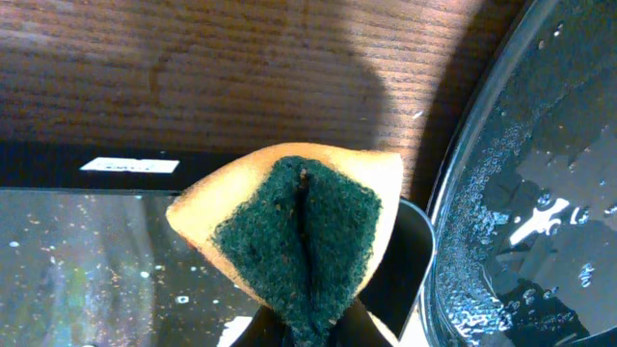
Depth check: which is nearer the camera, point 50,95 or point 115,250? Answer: point 50,95
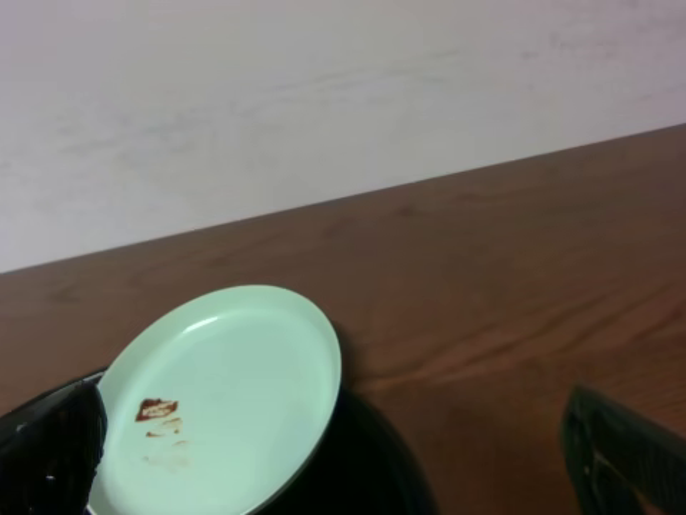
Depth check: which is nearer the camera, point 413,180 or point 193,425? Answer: point 193,425
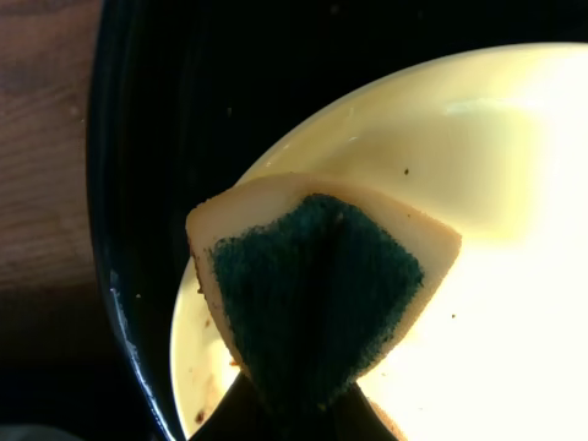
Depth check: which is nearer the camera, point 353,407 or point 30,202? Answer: point 353,407
